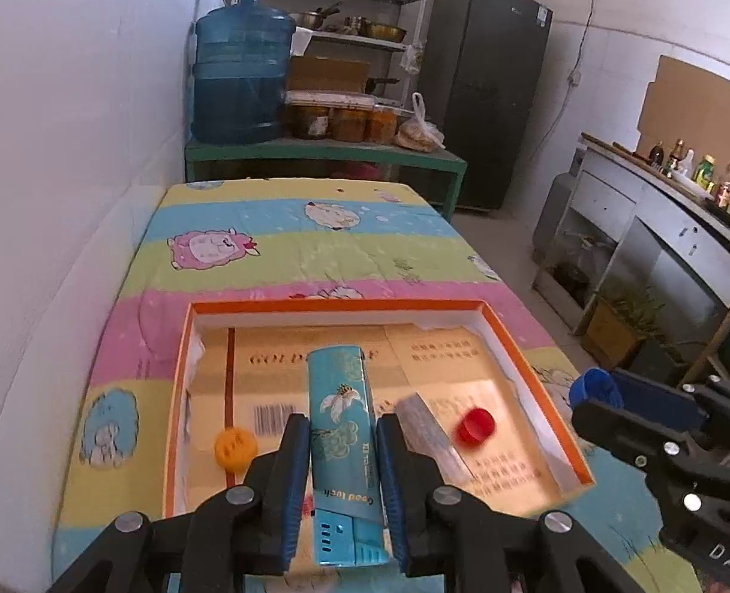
camera-to-orange cap located at (234,446) distance: 8.6 in
the orange-rimmed tray located at (182,391) depth (from camera): 9.5 in
the red cap located at (475,428) depth: 11.0 in
farther from camera (the teal box located at (344,439) vs the silver wrapped bar located at (427,433)): the silver wrapped bar
farther target (the surface at (421,47), the surface at (210,72)): the surface at (421,47)
